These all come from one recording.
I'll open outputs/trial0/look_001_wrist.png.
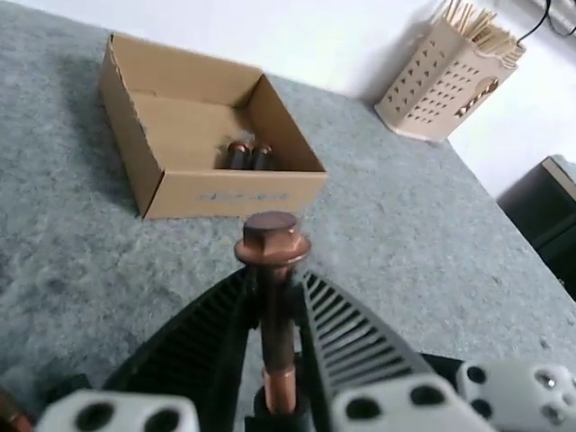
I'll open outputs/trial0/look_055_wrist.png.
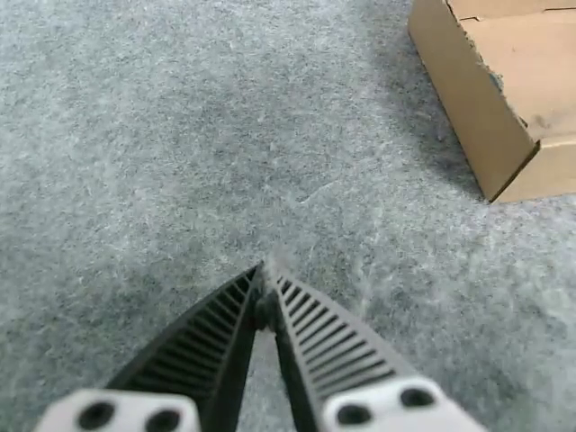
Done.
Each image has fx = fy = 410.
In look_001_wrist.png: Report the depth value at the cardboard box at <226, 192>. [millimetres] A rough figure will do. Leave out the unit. 295
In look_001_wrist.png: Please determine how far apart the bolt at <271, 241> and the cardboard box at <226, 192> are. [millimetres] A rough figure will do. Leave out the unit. 192
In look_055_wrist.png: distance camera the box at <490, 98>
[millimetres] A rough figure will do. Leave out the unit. 198
